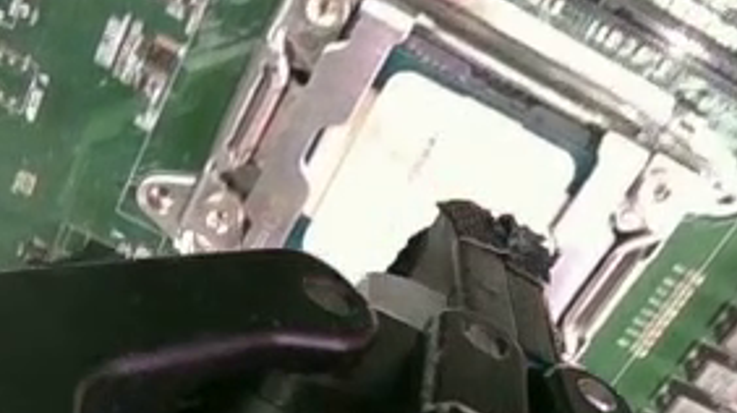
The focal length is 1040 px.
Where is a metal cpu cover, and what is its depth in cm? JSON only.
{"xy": [341, 150], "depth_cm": 19.0}
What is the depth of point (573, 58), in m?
0.184
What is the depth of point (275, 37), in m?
0.183
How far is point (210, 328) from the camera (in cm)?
9.5
